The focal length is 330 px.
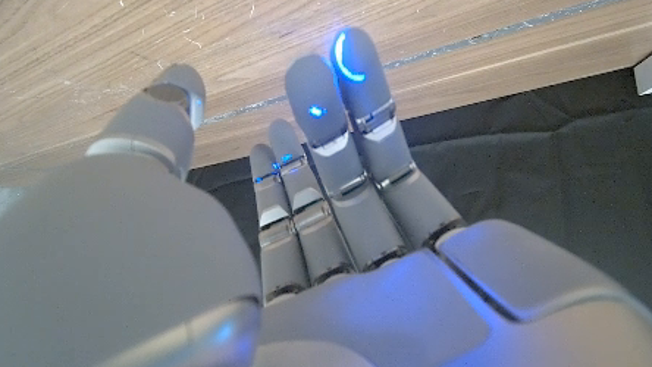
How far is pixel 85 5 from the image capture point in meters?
0.248

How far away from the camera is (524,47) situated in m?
0.409

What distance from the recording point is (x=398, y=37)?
348mm

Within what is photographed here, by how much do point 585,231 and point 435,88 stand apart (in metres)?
0.320

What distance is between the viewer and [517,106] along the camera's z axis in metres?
0.584

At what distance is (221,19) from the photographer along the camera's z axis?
284mm

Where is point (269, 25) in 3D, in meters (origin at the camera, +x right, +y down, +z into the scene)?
(-0.051, -0.130, 0.302)

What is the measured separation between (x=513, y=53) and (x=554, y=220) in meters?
0.277

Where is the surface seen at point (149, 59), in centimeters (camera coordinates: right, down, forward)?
(-17.4, -11.2, 33.0)

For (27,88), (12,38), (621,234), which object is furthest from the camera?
(621,234)

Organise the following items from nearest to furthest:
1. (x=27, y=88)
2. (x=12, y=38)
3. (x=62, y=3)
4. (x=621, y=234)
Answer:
(x=62, y=3)
(x=12, y=38)
(x=27, y=88)
(x=621, y=234)

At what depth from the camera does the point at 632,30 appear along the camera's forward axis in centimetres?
40.2

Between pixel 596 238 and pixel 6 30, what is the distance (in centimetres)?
74.8

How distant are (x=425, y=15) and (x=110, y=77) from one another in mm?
324

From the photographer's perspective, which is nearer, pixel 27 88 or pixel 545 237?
pixel 27 88

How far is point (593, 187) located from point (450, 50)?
1.144 feet

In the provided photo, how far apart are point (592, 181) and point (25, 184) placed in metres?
1.171

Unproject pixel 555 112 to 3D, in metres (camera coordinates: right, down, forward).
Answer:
(0.390, -0.110, 0.562)

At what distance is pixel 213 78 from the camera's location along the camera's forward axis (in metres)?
0.384

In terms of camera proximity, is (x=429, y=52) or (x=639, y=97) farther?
(x=639, y=97)

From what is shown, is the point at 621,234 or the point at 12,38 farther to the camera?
the point at 621,234

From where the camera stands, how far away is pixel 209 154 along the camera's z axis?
2.402 ft

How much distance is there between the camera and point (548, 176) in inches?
21.74
